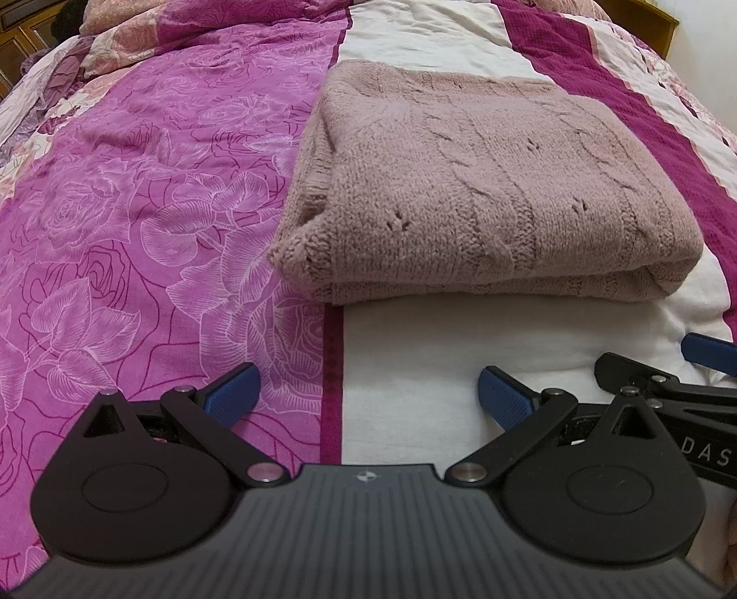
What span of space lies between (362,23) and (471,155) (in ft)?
1.720

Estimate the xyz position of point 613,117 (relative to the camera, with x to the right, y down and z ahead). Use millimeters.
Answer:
(156, -110, 158)

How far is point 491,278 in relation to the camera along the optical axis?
0.413 feet

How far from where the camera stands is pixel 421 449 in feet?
0.405

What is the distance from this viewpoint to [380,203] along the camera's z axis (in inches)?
4.47

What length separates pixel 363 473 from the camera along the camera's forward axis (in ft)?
0.197

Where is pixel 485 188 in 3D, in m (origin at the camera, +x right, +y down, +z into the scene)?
(0.044, -0.038, 0.121)

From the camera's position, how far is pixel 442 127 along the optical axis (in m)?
0.154

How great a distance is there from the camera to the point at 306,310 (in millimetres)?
159

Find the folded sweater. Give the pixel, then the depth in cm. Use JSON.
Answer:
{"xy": [498, 184], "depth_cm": 12.4}

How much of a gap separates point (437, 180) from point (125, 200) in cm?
21.4

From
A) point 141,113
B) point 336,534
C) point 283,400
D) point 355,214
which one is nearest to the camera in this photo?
point 336,534

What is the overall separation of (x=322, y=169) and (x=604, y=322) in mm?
162

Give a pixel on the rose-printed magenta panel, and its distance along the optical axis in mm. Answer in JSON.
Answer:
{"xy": [129, 221], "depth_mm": 185}

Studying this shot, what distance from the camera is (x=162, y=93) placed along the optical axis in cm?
31.1

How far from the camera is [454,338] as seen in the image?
15.1 cm

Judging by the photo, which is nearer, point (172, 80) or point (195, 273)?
point (195, 273)

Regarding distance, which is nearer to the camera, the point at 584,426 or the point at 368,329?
the point at 584,426

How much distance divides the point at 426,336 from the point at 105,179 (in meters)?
0.278
